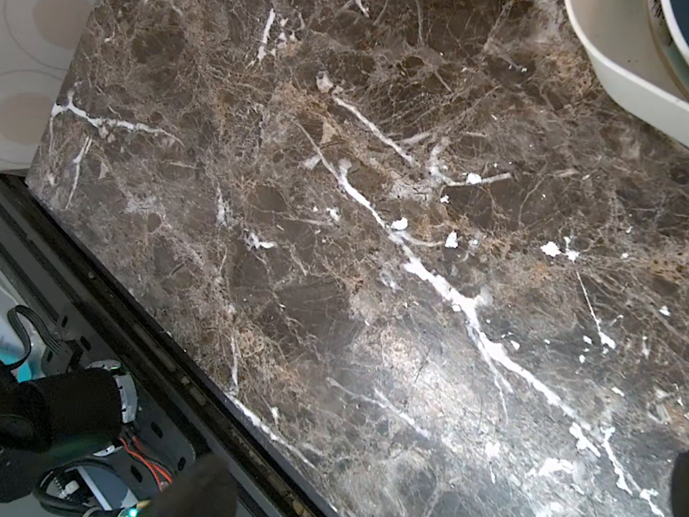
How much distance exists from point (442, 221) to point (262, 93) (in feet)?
0.599

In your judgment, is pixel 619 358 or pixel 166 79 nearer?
pixel 619 358

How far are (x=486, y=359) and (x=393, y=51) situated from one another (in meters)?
0.203

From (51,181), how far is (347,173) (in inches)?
13.70

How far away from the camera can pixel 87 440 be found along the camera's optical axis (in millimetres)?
412

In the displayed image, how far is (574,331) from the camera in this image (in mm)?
240

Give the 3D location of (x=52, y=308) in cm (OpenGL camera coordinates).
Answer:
(-25.9, -4.0, -50.7)

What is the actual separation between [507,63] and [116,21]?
0.393m

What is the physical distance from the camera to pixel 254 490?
0.370m

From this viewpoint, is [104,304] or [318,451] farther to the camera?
[104,304]

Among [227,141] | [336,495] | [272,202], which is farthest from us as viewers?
[227,141]

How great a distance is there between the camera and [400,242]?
305 millimetres

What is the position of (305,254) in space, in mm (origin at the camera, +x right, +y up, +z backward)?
(-24, 4, -350)

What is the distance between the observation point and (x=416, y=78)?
0.298 meters

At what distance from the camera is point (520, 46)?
0.842 ft

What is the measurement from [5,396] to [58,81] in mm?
364

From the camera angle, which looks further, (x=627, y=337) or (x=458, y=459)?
(x=458, y=459)

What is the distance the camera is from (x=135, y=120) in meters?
0.463

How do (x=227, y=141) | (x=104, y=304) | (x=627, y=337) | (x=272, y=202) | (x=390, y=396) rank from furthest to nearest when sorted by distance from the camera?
(x=104, y=304), (x=227, y=141), (x=272, y=202), (x=390, y=396), (x=627, y=337)

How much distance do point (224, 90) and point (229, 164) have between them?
0.059 m

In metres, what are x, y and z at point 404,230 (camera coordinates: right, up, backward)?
(0.042, 0.017, -0.303)

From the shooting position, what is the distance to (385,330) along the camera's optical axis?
31.1 cm

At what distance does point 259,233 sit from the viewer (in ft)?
1.234
